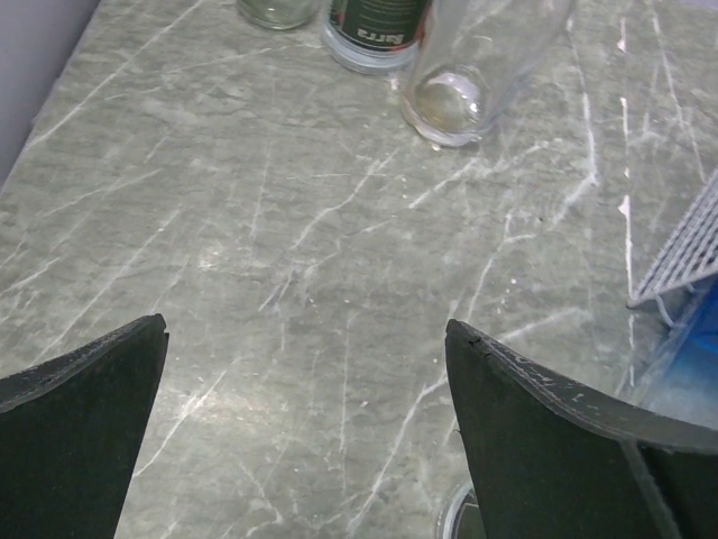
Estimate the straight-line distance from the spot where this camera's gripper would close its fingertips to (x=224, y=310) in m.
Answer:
0.216

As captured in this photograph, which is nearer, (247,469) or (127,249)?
(247,469)

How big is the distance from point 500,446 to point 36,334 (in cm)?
33.3

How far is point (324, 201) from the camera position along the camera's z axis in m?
0.394

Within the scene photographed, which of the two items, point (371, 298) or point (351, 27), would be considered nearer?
point (371, 298)

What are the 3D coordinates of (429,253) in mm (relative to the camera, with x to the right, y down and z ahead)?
(55, -13, 394)

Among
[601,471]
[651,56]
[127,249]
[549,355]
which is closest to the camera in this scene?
[601,471]

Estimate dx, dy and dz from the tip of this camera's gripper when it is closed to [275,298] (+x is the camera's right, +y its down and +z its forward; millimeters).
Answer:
(-46, 3, 210)

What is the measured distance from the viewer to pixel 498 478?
105 mm

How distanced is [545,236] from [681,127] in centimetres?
20.5

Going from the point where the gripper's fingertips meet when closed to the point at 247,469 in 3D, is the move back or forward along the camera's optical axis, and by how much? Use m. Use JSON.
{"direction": "forward", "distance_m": 0.166}

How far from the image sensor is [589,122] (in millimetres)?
473

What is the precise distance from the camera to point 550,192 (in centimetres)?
43.6

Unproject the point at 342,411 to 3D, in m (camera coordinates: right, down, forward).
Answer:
(-0.012, 0.099, 0.339)

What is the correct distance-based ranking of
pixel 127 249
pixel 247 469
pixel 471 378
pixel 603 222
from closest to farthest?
pixel 471 378, pixel 247 469, pixel 127 249, pixel 603 222

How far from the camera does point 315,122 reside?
41.9 cm

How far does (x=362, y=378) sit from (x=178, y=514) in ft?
0.490

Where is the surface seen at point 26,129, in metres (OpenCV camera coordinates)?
(-0.271, -0.114, 0.373)

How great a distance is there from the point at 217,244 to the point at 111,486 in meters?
0.270

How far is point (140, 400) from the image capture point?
12.7 centimetres

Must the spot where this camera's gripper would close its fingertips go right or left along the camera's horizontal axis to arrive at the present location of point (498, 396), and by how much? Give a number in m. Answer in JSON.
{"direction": "right", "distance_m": 0.047}

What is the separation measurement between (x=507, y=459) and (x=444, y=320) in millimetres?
278

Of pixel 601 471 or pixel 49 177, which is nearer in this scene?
pixel 601 471

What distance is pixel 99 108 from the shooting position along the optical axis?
0.387m

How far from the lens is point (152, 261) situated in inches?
13.81

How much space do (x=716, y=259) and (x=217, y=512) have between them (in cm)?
36.6

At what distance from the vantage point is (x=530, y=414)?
0.090 meters
